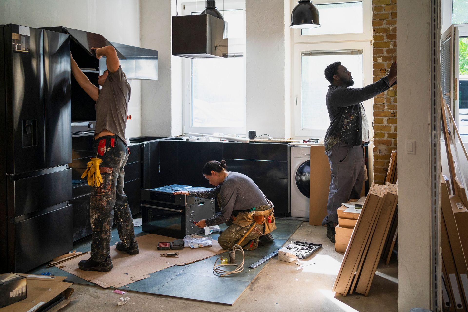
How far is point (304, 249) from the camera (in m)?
3.73
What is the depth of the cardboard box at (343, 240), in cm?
370.3
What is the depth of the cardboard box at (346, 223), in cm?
364.1
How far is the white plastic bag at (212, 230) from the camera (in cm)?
432.4
